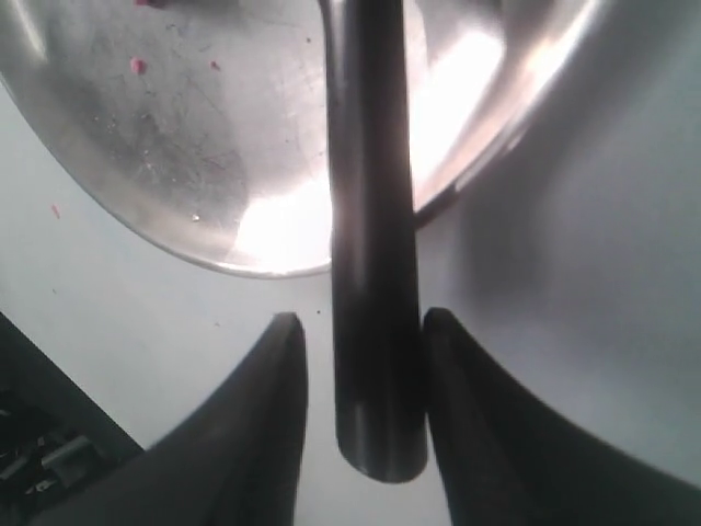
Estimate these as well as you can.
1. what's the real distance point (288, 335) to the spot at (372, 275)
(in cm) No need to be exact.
~2 centimetres.
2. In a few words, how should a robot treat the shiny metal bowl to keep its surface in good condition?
Move it gently and avoid scraping it.
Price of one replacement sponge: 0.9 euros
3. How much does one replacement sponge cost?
0.9 euros
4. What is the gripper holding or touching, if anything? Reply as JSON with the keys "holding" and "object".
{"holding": true, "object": "dark, smooth, rounded handle"}
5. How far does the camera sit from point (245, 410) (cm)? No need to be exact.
~8 centimetres.
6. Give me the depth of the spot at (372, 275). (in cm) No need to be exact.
~11 centimetres.
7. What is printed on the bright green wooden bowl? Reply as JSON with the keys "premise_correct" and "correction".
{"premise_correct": false, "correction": "The bowl is shiny silver metal, not green wood, and no print is visible on it."}
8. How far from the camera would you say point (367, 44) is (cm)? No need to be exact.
~10 centimetres.
